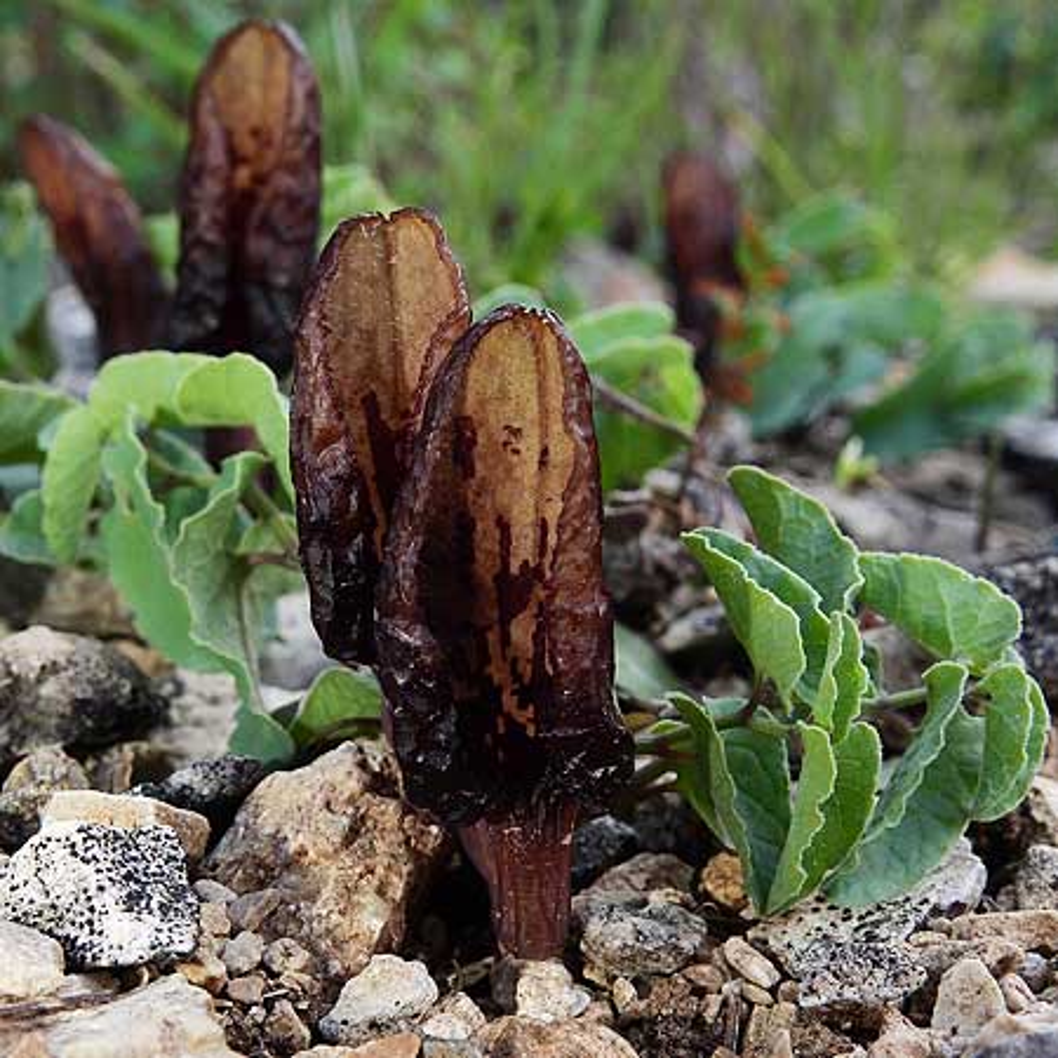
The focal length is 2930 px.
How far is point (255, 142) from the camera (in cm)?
58.6
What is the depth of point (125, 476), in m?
0.534
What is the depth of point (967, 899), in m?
0.477
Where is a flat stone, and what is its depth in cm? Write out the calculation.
Position in the image: (332, 854)
Opposite edges: (243, 927), (398, 798)
Apparent size = √((398 - 243)² + (927 - 798)²) = 202 px
True size ≈ 3.2 cm
Depth = focal length × true size / apparent size = 2930 × 3.2 / 202 = 46.4 cm
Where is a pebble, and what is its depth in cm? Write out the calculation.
Position in the image: (128, 817)
Opposite edges: (48, 802), (208, 831)
Apparent size = √((208 - 48)² + (831 - 802)²) = 163 px
True size ≈ 2.6 cm
Depth = focal length × true size / apparent size = 2930 × 2.6 / 163 = 46.7 cm
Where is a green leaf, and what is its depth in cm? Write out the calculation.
Position in the image: (146, 556)
Opposite edges: (114, 433), (184, 666)
Apparent size = √((184 - 114)² + (666 - 433)²) = 243 px
True size ≈ 4.4 cm
Depth = focal length × true size / apparent size = 2930 × 4.4 / 243 = 53.1 cm
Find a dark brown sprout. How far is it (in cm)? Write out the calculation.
Position in the image: (97, 236)
Opposite edges: (41, 116), (149, 346)
Apparent size = √((149 - 41)² + (346 - 116)²) = 254 px
True size ≈ 5.8 cm
Depth = focal length × true size / apparent size = 2930 × 5.8 / 254 = 66.9 cm
